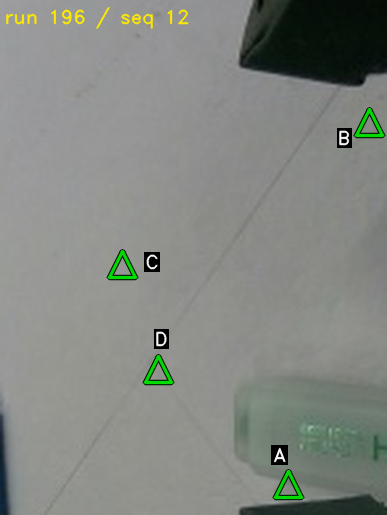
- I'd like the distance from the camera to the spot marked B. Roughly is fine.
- Approx. 14 cm.
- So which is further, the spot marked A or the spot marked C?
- The spot marked C.
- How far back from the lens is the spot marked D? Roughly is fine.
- Approx. 18 cm.
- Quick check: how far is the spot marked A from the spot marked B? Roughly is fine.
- Approx. 9 cm.
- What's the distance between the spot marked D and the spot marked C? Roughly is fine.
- Approx. 4 cm.
